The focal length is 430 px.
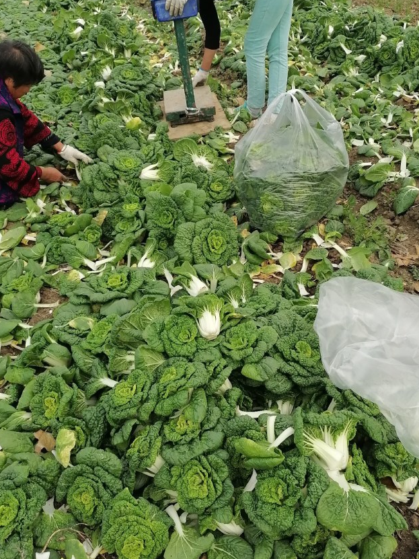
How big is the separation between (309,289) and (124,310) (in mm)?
1395

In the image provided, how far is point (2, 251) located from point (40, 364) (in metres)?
1.49

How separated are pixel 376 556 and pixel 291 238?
2.37 meters

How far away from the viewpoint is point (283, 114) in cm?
343

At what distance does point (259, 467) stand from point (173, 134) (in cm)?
405

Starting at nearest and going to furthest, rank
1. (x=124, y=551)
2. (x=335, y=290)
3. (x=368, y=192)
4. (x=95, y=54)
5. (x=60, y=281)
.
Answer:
(x=124, y=551), (x=335, y=290), (x=60, y=281), (x=368, y=192), (x=95, y=54)

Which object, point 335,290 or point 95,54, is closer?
point 335,290

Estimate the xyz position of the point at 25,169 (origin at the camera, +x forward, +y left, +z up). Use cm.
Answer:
(396, 169, 101)

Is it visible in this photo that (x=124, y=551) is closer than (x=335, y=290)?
Yes

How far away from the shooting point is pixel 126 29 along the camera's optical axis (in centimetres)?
752

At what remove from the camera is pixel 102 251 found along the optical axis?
373cm

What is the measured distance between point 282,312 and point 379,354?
70cm

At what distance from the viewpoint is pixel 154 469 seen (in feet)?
7.14

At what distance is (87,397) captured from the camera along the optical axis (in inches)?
98.7

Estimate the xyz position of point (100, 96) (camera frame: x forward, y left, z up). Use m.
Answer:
(5.03, 1.27, 2.13)

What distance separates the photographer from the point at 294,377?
232 cm

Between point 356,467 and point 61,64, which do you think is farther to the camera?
point 61,64

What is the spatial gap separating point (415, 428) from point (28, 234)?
3.52m

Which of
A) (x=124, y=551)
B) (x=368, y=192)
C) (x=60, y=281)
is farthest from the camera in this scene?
(x=368, y=192)

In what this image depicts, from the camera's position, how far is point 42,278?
11.3ft

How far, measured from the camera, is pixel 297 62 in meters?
6.24

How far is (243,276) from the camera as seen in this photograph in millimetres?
2945

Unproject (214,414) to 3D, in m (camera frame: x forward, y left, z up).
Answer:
(2.19, -0.03, -0.69)
